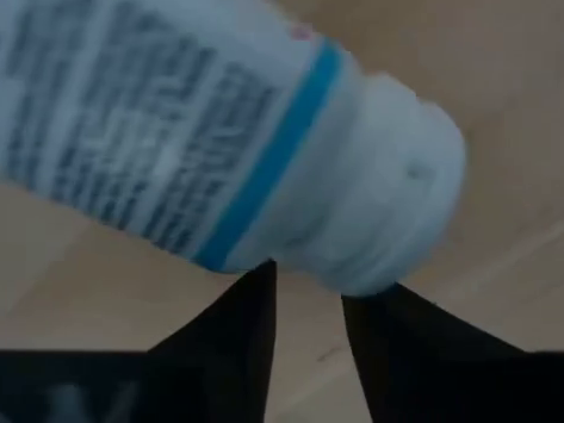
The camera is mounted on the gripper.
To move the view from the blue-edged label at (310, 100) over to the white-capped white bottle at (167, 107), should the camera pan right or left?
left
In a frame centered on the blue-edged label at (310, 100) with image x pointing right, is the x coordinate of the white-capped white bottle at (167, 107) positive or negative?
negative
